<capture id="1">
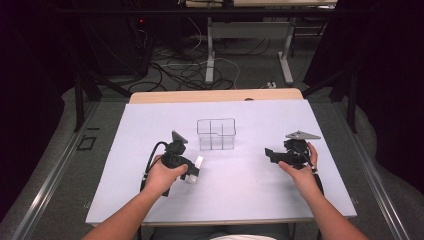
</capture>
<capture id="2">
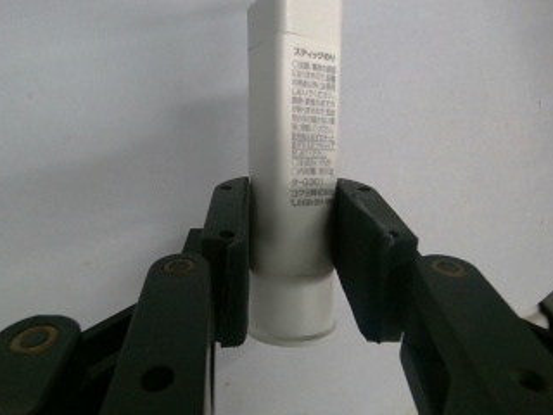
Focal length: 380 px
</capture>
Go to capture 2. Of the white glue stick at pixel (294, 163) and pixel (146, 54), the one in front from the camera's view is the white glue stick at pixel (294, 163).
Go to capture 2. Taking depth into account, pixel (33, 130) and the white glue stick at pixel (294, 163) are 3.2 inches apart.
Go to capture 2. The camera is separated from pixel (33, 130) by 4.3 inches.
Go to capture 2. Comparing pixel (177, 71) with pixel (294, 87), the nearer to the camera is pixel (294, 87).
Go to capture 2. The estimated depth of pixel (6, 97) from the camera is 4.2 inches.
